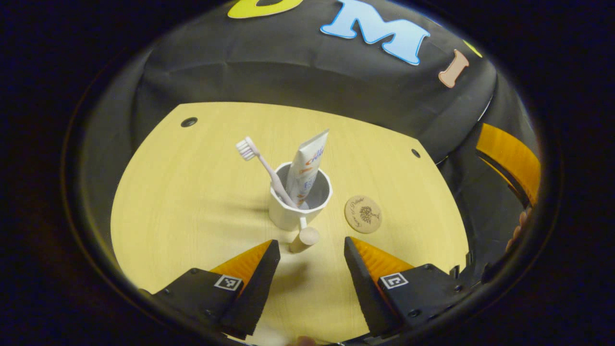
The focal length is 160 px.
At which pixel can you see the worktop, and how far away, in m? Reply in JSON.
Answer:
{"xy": [192, 202], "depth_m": 0.220}

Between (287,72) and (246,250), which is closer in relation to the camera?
(246,250)

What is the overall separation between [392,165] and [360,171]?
0.496 feet

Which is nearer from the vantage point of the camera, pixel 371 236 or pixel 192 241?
pixel 192 241

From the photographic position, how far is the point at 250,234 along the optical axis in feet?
0.717

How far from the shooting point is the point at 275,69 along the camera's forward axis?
413 mm

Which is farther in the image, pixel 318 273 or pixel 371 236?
pixel 371 236

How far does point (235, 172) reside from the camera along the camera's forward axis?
0.942 ft

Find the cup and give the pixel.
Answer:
(299, 204)

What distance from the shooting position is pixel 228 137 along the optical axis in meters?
0.347

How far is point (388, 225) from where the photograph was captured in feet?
0.951

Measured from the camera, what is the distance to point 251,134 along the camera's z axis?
373 millimetres

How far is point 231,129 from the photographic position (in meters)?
0.369

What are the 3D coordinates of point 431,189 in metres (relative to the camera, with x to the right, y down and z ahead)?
(0.450, 0.054, 0.420)

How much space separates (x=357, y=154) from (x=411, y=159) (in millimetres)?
272

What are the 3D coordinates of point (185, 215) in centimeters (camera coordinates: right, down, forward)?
(-21.4, 7.9, 20.0)

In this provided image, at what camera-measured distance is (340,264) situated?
21.8 cm

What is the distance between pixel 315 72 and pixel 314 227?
0.543 meters

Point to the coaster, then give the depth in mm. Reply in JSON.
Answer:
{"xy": [362, 214], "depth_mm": 295}

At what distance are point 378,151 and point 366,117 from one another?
0.218 meters
